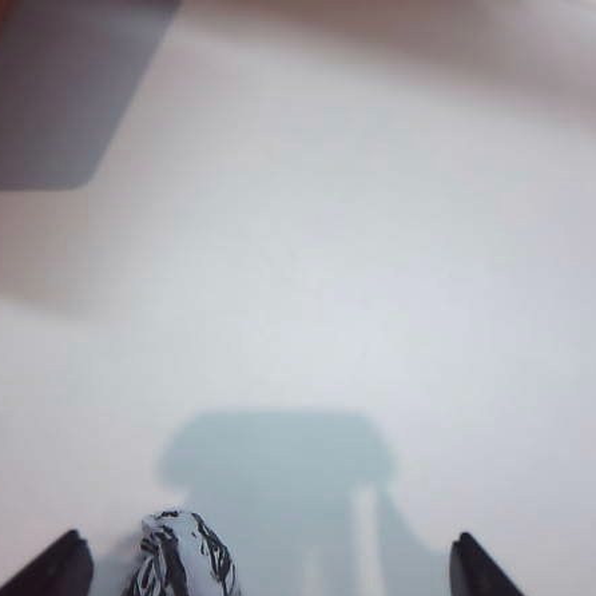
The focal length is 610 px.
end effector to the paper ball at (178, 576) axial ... 59 mm
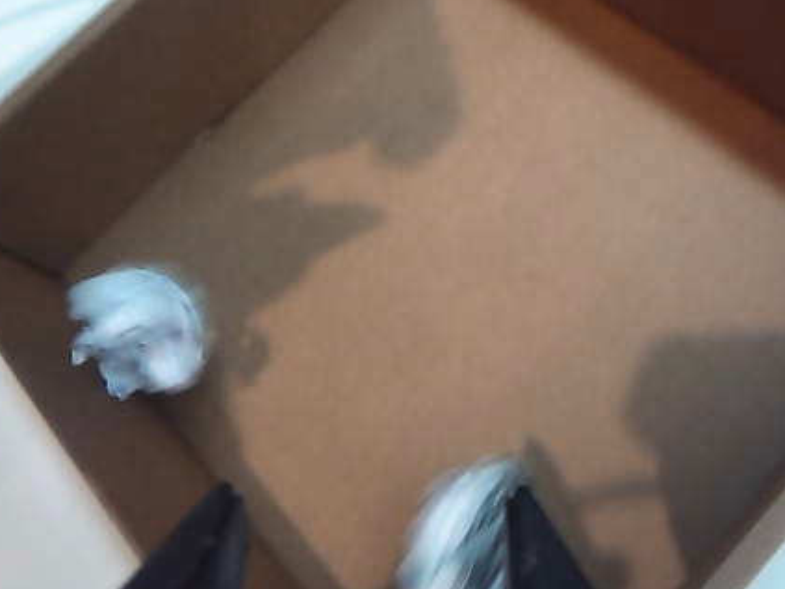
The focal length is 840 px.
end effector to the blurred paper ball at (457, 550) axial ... 57 mm
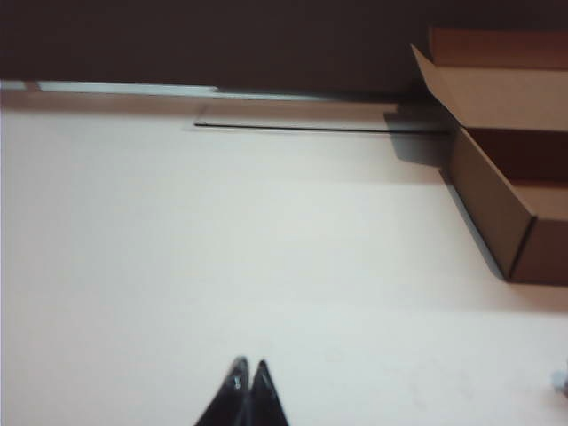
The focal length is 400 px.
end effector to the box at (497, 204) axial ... 244 mm
